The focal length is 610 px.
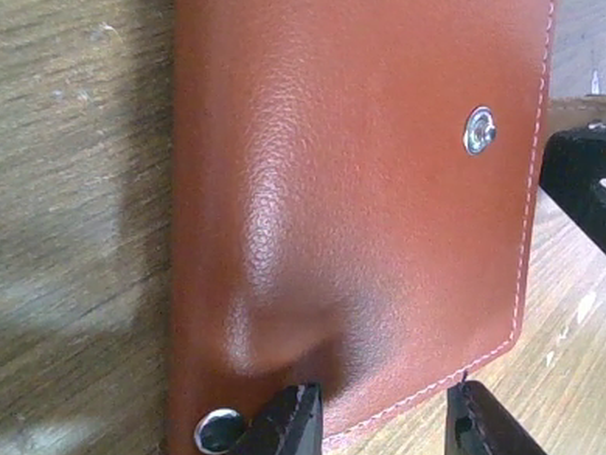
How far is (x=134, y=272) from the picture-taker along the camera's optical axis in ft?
0.270

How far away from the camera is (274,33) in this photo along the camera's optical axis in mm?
78

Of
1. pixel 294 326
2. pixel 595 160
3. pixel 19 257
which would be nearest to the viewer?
pixel 19 257

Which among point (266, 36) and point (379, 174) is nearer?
point (266, 36)

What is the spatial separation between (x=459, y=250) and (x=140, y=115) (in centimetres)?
6.7

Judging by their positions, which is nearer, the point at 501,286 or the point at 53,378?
the point at 53,378

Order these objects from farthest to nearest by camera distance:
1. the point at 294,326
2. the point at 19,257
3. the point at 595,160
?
the point at 595,160, the point at 294,326, the point at 19,257

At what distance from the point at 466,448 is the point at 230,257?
0.039 meters

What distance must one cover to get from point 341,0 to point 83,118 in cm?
3.7

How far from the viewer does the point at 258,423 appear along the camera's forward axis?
8.0cm

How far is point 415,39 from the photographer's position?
9.5 cm

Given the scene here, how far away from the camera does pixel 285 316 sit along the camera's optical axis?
0.090 meters

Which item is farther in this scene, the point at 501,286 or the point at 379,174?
the point at 501,286

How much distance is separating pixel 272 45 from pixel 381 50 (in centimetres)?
2.0

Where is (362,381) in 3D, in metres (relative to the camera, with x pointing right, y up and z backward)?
(0.011, -0.027, -0.107)

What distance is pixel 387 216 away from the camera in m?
0.101

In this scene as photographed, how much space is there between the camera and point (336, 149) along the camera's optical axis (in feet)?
0.293

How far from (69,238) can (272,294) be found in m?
0.028

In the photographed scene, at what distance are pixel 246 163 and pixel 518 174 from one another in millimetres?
71

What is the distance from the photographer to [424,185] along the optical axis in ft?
0.347

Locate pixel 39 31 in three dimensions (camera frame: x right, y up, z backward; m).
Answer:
(-0.028, 0.021, -0.069)

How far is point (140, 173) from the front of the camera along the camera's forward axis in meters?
0.080

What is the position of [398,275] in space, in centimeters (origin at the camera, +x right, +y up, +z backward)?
(1.7, -0.8, -10.7)
